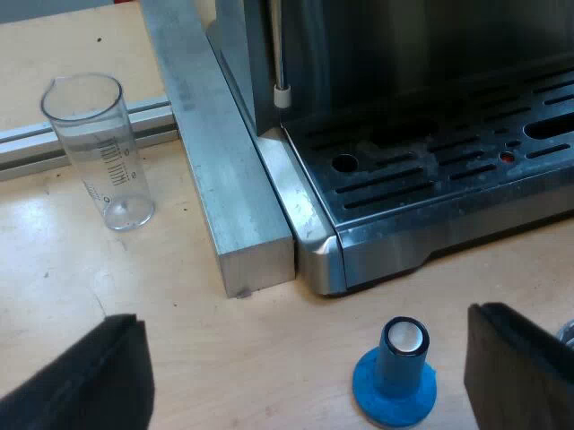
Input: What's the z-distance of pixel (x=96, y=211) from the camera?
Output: Depth: 44.5 centimeters.
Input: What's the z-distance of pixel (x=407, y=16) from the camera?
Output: Depth: 39.1 centimeters.
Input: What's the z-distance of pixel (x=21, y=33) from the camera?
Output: Depth: 62.5 centimeters.
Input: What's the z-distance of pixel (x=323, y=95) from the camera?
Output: Depth: 41.5 centimeters.
